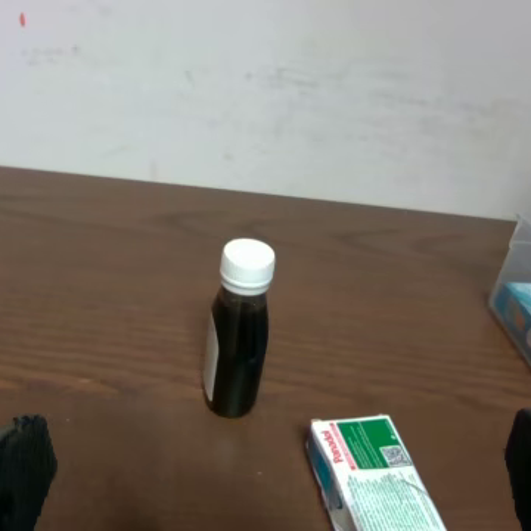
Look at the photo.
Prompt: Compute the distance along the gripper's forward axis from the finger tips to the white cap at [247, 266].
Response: 6.4 in

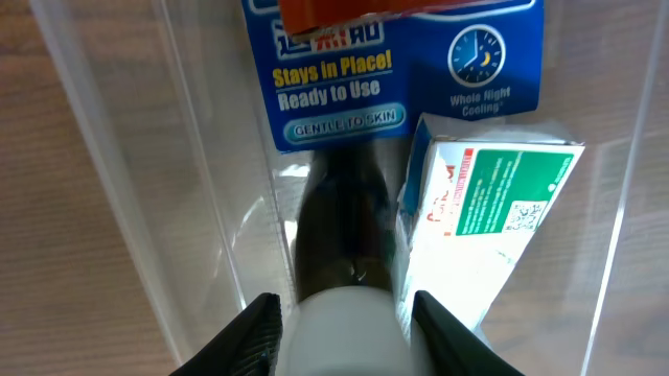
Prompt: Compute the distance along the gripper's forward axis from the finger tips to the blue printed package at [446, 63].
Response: 2.1 in

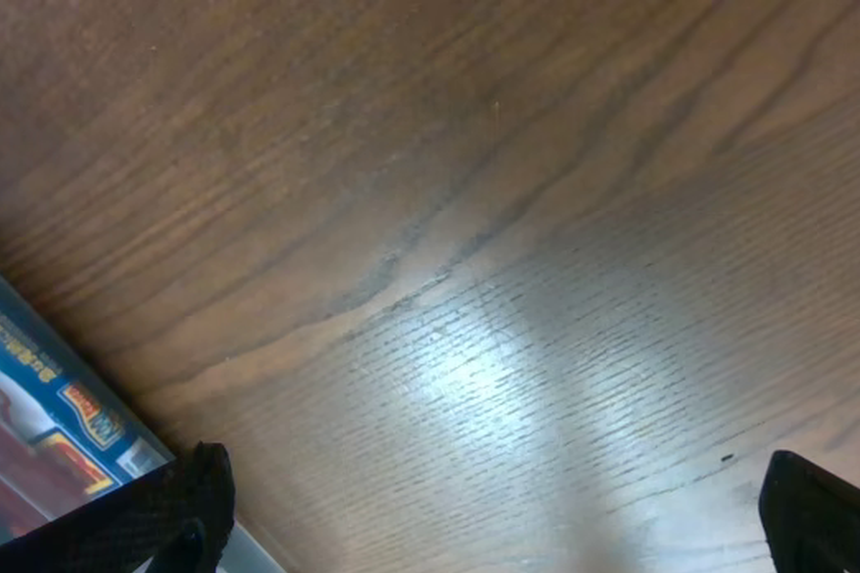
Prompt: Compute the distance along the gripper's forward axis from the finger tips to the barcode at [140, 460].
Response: 5.1 in

